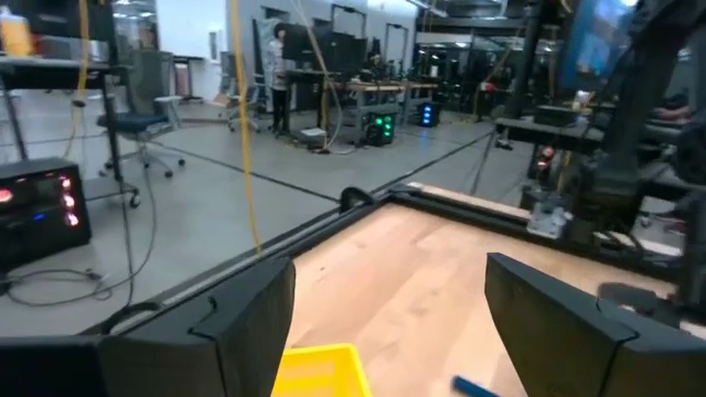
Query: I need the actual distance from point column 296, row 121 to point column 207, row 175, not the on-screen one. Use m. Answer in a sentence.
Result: distance from point column 296, row 121 to point column 207, row 175 is roughly 1.99 metres
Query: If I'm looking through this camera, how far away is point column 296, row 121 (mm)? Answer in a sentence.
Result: The distance from the camera to point column 296, row 121 is 5067 millimetres.
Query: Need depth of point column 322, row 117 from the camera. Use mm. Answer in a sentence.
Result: The camera is separated from point column 322, row 117 by 4687 millimetres.
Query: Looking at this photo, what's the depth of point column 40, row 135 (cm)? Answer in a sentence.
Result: Point column 40, row 135 has a depth from the camera of 251 centimetres.
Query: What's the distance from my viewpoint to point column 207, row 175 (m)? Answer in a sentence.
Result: The z-distance from the camera to point column 207, row 175 is 3.38 metres.
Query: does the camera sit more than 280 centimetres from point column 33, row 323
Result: Nope
